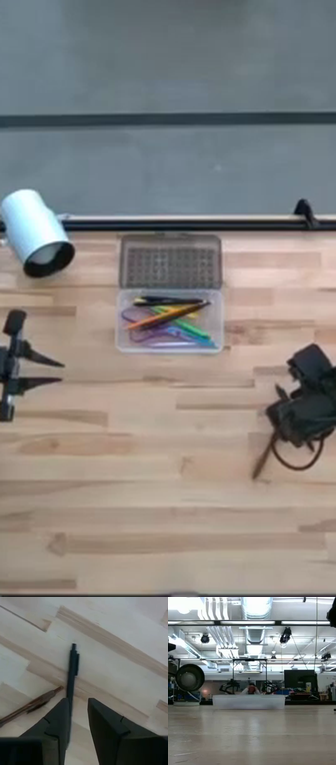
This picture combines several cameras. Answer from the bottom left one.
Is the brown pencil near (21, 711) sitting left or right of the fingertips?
Left for the brown pencil near (21, 711).

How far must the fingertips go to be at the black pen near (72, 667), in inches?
I'd put it at 4in.

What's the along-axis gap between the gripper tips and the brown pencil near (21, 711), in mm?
Still 87mm.

